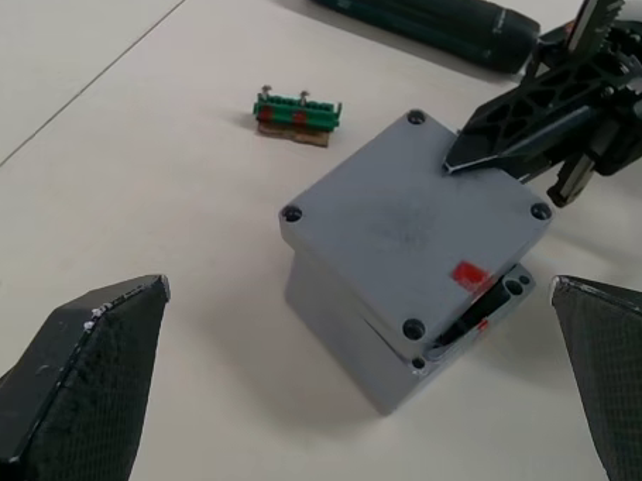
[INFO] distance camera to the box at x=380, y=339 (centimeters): 19.7
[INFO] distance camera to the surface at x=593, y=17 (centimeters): 22.0
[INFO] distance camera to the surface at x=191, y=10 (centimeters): 37.5
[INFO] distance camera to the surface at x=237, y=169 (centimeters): 29.2
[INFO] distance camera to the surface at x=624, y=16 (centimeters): 24.0
